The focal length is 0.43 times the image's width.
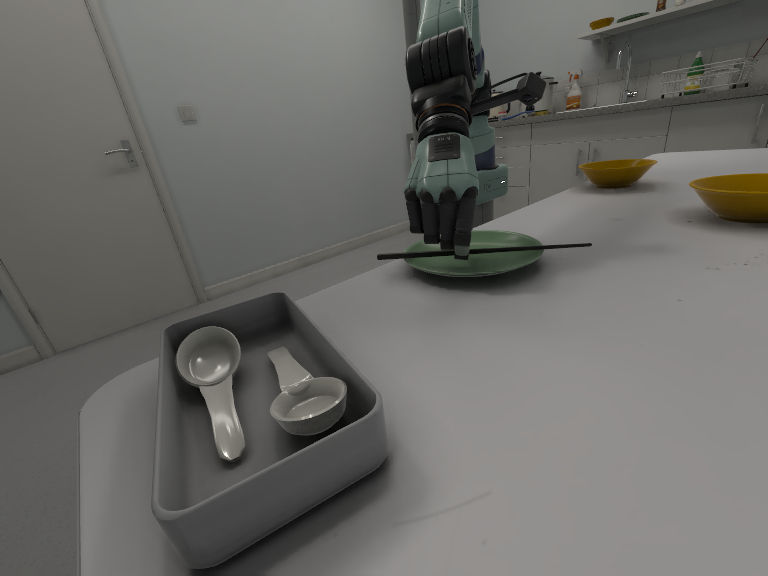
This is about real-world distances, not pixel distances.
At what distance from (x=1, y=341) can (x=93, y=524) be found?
8.298ft

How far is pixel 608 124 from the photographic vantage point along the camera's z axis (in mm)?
2079

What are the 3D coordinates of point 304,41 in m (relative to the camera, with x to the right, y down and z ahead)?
(-0.573, -1.776, 2.492)

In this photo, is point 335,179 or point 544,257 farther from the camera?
point 335,179

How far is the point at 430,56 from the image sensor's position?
0.401 meters

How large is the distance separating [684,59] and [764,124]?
0.838m

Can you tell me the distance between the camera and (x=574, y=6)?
246.9 cm

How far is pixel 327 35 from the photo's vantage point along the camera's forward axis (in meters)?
2.589

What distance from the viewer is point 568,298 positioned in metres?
0.323

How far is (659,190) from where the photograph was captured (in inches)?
26.05

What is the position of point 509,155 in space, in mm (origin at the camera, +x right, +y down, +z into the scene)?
(947, -1000, 2610)

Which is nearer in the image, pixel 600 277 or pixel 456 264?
pixel 600 277

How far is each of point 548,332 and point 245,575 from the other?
9.68 inches

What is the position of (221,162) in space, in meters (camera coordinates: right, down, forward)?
(-1.092, -0.844, 2.326)

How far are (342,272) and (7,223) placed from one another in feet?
6.058

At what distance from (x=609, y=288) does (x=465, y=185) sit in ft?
0.556

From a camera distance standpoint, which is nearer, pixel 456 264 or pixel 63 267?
pixel 456 264

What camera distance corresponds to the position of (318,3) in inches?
98.21

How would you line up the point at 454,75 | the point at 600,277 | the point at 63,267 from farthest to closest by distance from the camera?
the point at 63,267, the point at 454,75, the point at 600,277

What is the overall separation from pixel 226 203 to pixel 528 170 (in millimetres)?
2178

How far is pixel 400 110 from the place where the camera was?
3.179 metres

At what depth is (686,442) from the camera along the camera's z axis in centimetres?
17.4

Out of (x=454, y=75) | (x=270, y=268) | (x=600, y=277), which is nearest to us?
(x=600, y=277)
